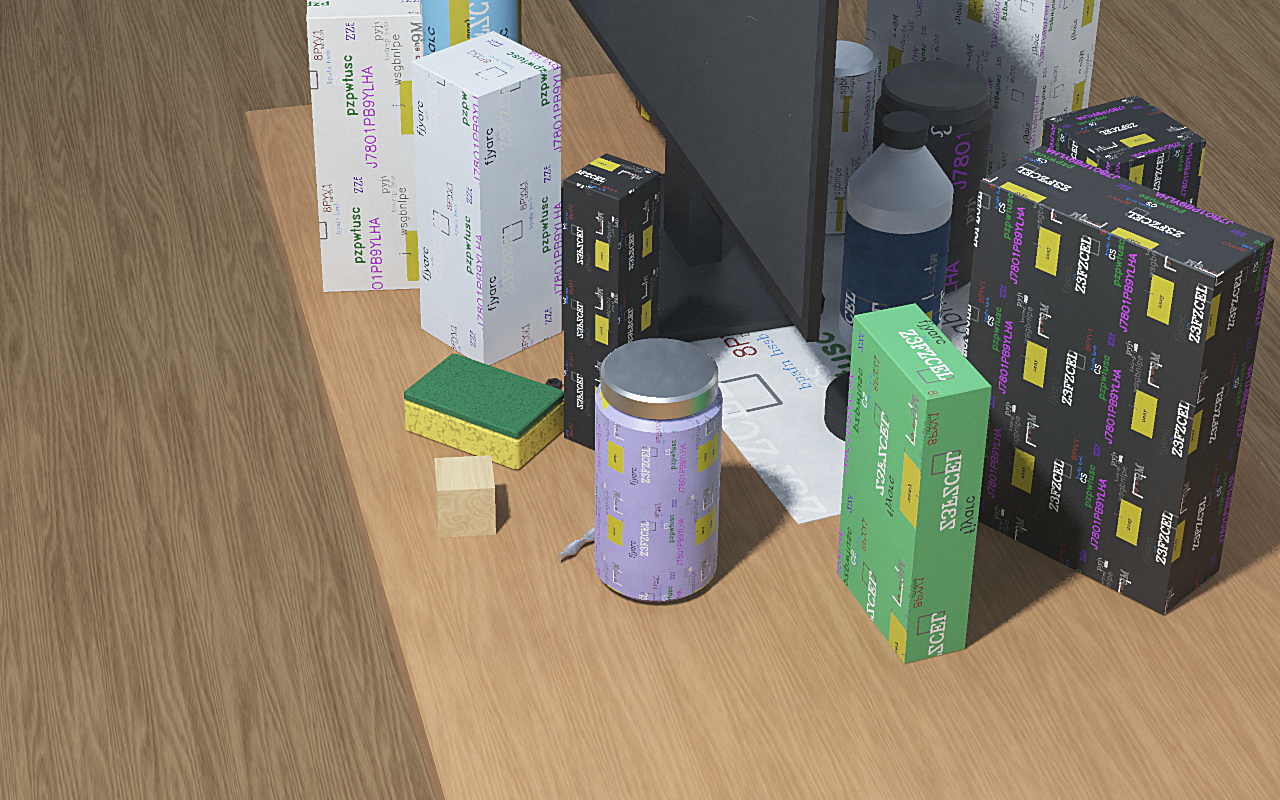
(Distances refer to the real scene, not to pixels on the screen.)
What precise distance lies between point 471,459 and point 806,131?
0.28 meters

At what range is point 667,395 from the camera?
1.46 m

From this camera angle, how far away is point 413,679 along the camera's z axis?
4.854ft

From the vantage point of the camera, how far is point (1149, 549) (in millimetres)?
1521

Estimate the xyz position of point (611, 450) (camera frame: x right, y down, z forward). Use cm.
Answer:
(-1.6, 2.9, 148.9)

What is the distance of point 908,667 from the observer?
149.3 centimetres

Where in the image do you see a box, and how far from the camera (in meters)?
(606, 276), 1.595 meters

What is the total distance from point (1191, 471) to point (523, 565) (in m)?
0.40

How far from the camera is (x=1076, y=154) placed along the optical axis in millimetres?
1635

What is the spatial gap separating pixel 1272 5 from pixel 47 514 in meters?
2.02

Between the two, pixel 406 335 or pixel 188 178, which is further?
pixel 188 178

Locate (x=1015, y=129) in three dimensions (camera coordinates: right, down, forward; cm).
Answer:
(26.1, -18.8, 182.4)

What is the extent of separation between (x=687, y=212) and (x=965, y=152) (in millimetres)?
198

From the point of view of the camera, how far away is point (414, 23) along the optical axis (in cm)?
172.5

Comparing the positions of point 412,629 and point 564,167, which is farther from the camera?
point 564,167

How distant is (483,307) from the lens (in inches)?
67.94

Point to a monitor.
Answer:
(732, 153)

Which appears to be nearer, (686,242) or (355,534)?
(686,242)

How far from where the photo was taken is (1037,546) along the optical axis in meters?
1.58
